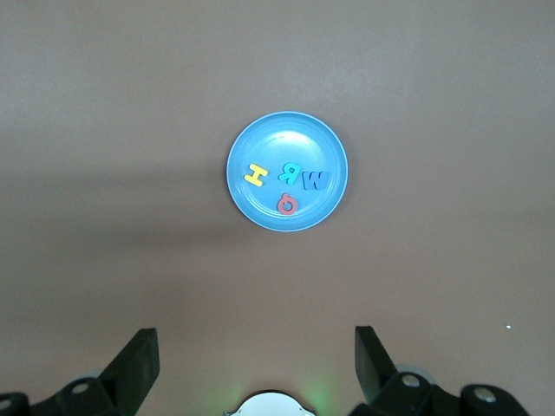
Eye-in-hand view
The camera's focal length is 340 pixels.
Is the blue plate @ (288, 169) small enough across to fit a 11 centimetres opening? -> nope
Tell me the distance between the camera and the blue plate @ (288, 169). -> Around 56.0 centimetres.
